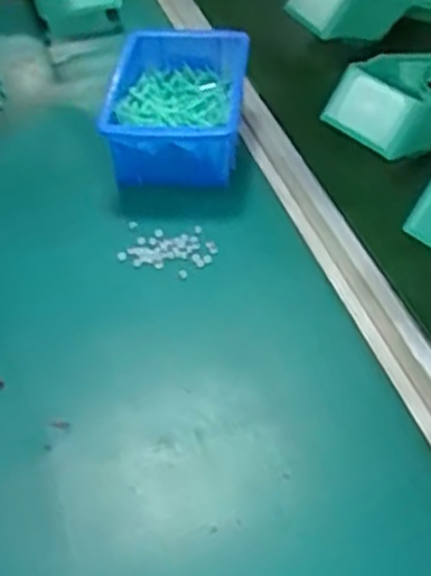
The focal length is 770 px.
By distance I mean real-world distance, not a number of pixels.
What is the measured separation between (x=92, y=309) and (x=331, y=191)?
19.9 centimetres

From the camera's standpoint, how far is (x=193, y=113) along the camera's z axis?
22.69 inches

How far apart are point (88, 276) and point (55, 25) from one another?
342 millimetres

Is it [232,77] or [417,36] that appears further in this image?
[417,36]

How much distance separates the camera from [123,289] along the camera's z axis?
0.515 meters

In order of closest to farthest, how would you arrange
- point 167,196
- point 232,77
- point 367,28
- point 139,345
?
point 139,345, point 167,196, point 232,77, point 367,28

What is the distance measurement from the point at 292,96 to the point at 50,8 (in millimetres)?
246

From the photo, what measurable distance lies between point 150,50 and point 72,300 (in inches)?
9.29

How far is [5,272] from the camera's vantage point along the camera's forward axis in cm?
54.4

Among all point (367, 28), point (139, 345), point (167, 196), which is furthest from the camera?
point (367, 28)

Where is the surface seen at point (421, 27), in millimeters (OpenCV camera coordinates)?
(198, -250, 745)

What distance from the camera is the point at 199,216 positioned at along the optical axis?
1.790ft

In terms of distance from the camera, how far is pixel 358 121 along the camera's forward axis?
590 millimetres

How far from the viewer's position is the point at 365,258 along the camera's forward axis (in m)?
0.517

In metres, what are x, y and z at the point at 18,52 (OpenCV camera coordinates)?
(-0.188, -0.224, 0.745)

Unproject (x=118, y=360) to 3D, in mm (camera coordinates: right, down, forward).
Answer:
(-61, 46, 483)

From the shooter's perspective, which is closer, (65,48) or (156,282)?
(156,282)

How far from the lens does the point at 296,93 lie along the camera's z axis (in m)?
0.693

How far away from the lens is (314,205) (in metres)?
0.543

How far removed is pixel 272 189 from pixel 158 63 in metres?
0.173

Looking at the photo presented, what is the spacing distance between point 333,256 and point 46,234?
0.209 meters

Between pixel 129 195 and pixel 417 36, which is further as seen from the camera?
pixel 417 36

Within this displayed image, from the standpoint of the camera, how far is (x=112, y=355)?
0.486 m
